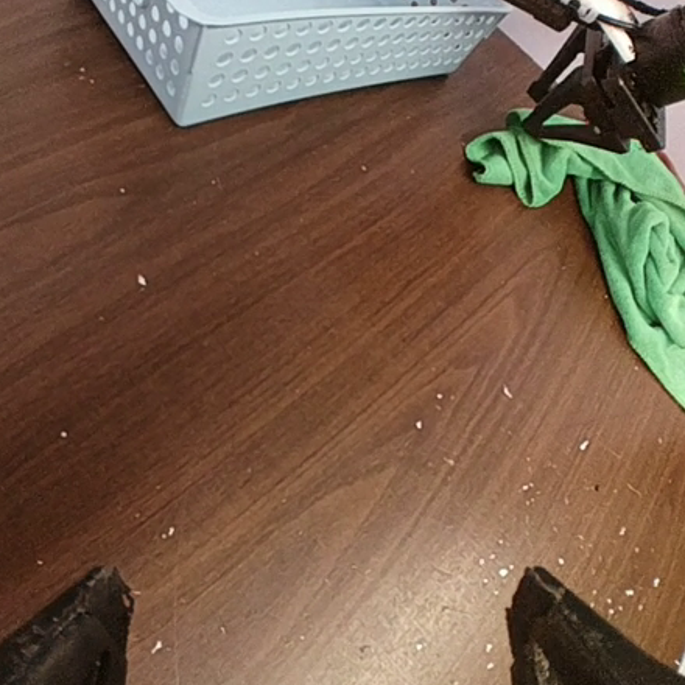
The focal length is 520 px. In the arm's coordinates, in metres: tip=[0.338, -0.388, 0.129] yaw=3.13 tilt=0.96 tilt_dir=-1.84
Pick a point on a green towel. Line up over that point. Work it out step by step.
Green towel: at (667, 262)
Spot straight below the gripper: (215, 592)
Error right in the picture ≈ 0.317 m
Error up in the picture ≈ 0.215 m
Picture right, in the arm's axes = (cos(yaw), sin(yaw)) = (cos(3.13), sin(3.13)) = (-1.000, 0.012)
Picture up, in the arm's axes = (-sin(yaw), cos(yaw)) = (-0.012, -1.000)
Move = error right × picture right + error up × picture up = 0.317 × (-1.000, 0.012) + 0.215 × (-0.012, -1.000) = (-0.320, -0.211) m
Target = tip + move = (0.338, -0.388) + (-0.320, -0.211) = (0.018, -0.599) m
Length of the move = √((-0.320)² + (-0.211)²) = 0.383 m
Lined up already (within 0.02 m)? 0.383 ≥ 0.02, so no
